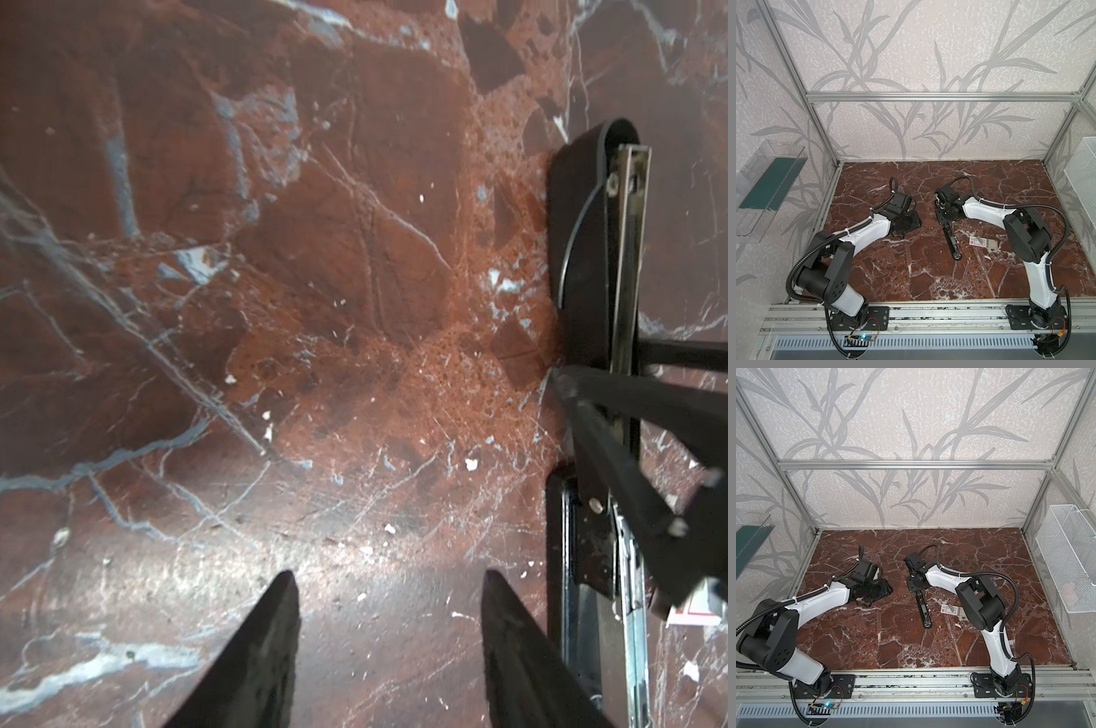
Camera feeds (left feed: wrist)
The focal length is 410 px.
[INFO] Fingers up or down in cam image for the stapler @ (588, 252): up
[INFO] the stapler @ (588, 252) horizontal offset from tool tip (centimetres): 8.3 to the right
